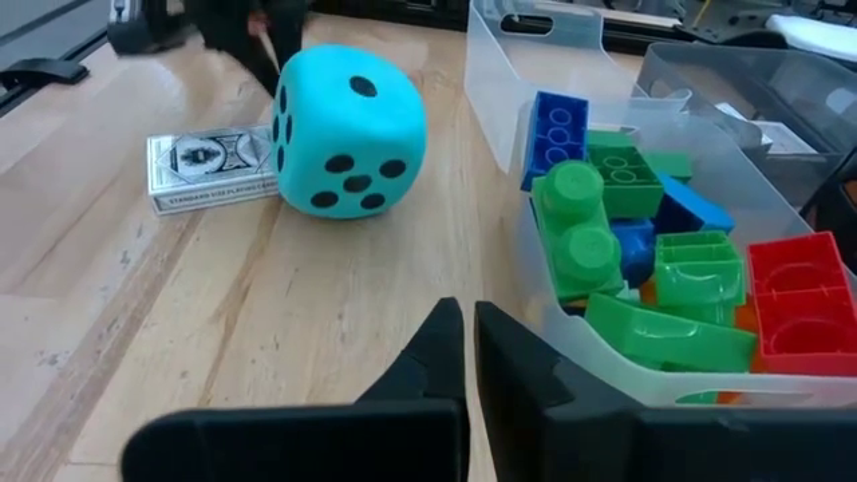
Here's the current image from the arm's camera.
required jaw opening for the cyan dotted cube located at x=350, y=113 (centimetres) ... 8.9
